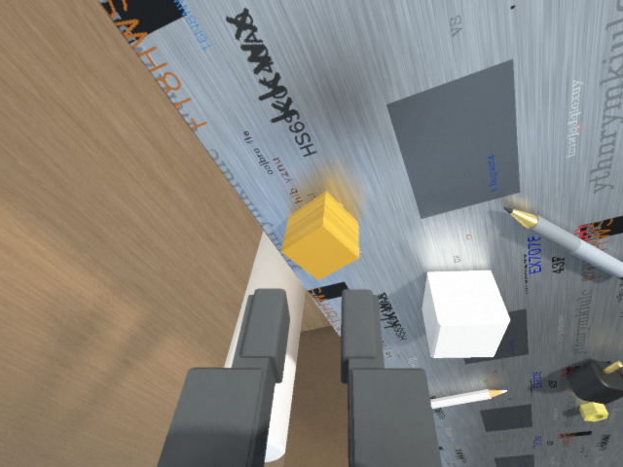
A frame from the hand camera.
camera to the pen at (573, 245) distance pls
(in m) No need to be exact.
~0.16 meters
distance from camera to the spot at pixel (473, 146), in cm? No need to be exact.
~14 centimeters
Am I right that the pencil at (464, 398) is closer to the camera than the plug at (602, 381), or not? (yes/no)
no
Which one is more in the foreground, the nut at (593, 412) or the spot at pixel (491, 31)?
the spot at pixel (491, 31)
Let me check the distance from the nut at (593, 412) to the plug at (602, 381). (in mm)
~94 millimeters
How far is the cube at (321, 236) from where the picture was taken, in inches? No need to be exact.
~6 inches
